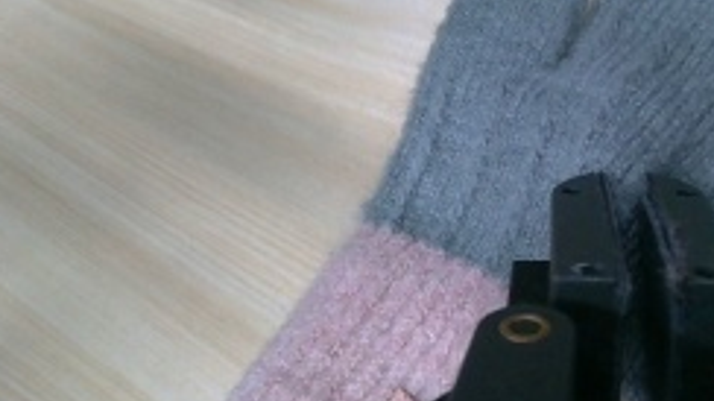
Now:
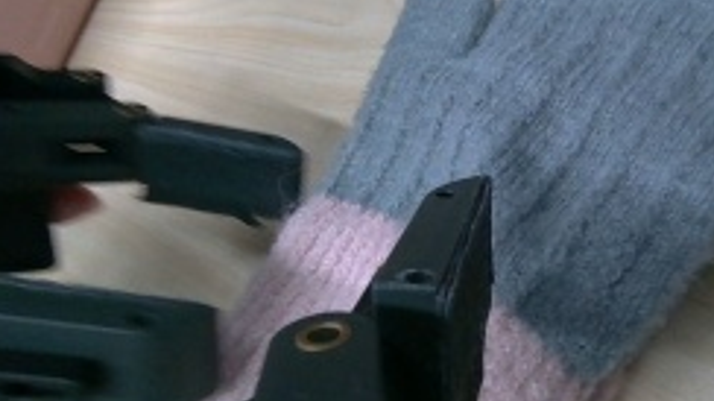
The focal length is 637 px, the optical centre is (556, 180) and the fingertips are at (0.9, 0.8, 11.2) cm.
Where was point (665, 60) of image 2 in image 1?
out of view
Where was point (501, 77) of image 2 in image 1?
[620, 102]
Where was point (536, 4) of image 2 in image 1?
[647, 17]
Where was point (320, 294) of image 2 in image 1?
[397, 361]
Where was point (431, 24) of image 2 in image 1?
[507, 17]
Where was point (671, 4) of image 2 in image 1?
out of view
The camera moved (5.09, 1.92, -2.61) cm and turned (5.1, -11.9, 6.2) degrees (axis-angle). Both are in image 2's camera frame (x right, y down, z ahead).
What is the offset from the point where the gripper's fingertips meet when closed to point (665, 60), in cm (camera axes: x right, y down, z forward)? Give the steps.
Same point in image 1: out of view, so can't triangulate
Depth: about 14.1 cm
Right of the camera = (x - centre x) * depth / focal length = (665 - 556) * 14.1 / 637 = 2.4 cm
Down from the camera = (y - centre y) * depth / focal length = (60 - 180) * 14.1 / 637 = -2.7 cm
From the fingertips = (right, down, depth) - fingertips = (2.4, -2.7, 14.1) - (0.9, 0.8, 11.2) = (1.5, -3.5, 2.9) cm
Between the fingers? no
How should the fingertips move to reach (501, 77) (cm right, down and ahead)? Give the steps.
Same point in image 1: (620, 102)
Lens distortion: small
Corrected for the turn = (620, 102) rotated by (-5.1, 11.9, -6.2) degrees = (751, 143)
Disparity in x = 751 - 501 = 250 px
Pixels from centre = 751 - 556 = 195 px
Depth = (focal length * move right - pixels from centre * move ahead) / disparity = (637 * 5.09 - 195 * (-2.61)) / 250 = (3242.33 - (-508.95)) / 250 = 3751.28 / 250 = 15.0 cm
Right of the camera = (x - centre x) * depth / focal length = (501 - 556) * 15.0 / 637 = -1.3 cm
Down from the camera = (y - centre y) * depth / focal length = (77 - 180) * 15.0 / 637 = -2.4 cm
From the fingertips = (right, down, depth) - fingertips = (-1.3, -2.4, 15.0) - (0.9, 0.8, 11.2) = (-2.2, -3.2, 3.8) cm
Between the fingers? no
